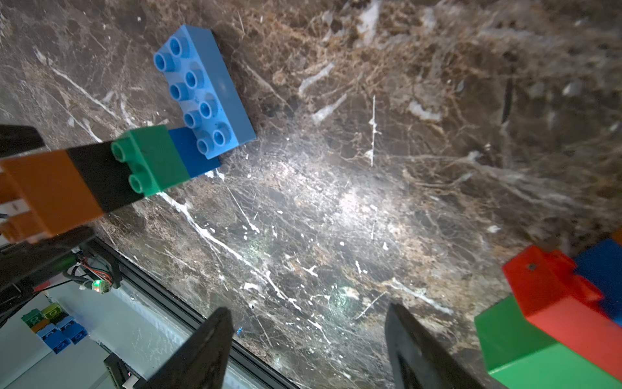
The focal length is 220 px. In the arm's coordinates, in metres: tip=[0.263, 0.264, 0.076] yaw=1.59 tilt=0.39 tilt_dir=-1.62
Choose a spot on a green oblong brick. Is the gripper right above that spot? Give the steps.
Green oblong brick: pixel (145, 149)
Where the gripper would land: (348, 231)
Error right in the image ~ -0.097 m
Error up in the image ~ 0.058 m
Image right, in the arm's axes = (cos(yaw), sin(yaw)) = (cos(1.59), sin(1.59)) = (-0.019, 1.000)
Image up, in the arm's axes = (-sin(yaw), cos(yaw)) = (-1.000, -0.019)
Move = error right * image right + error up * image up = -0.097 * (-0.019, 1.000) + 0.058 * (-1.000, -0.019) = (-0.056, -0.098) m
Goal = tip + move = (0.263, 0.264) + (-0.056, -0.098) = (0.207, 0.166) m
Length of the move = sqrt((-0.056)**2 + (-0.098)**2) = 0.113 m
Lined up (within 0.02 m)? 0.113 >= 0.02, so no
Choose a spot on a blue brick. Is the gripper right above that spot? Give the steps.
Blue brick: pixel (189, 58)
Where the gripper would land: (348, 231)
Error right in the image ~ -0.095 m
Error up in the image ~ 0.098 m
Image right, in the arm's axes = (cos(yaw), sin(yaw)) = (cos(1.59), sin(1.59)) = (-0.019, 1.000)
Image up, in the arm's axes = (-sin(yaw), cos(yaw)) = (-1.000, -0.019)
Move = error right * image right + error up * image up = -0.095 * (-0.019, 1.000) + 0.098 * (-1.000, -0.019) = (-0.096, -0.097) m
Goal = tip + move = (0.263, 0.264) + (-0.096, -0.097) = (0.167, 0.167) m
Length of the move = sqrt((-0.096)**2 + (-0.097)**2) = 0.136 m
Lined up (within 0.02 m)? 0.136 >= 0.02, so no
